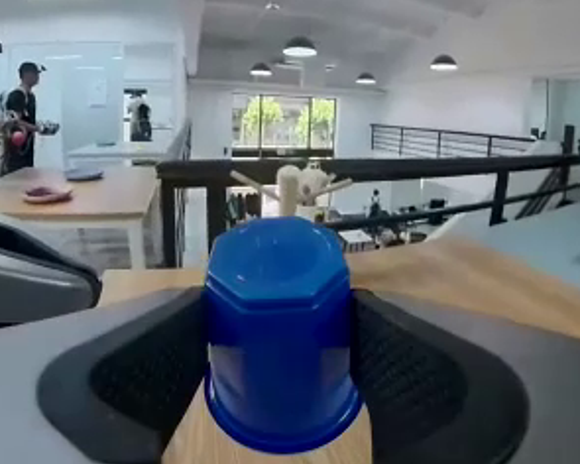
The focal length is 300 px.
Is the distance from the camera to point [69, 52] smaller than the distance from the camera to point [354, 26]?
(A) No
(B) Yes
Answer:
B
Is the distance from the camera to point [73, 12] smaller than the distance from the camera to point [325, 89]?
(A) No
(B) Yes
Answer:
B
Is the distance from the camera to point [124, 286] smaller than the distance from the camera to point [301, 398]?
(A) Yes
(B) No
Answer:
B
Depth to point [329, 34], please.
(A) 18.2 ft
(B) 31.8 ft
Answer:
A
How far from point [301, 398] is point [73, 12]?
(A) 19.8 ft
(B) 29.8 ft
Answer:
A
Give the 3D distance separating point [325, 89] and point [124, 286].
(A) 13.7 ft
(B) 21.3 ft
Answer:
B
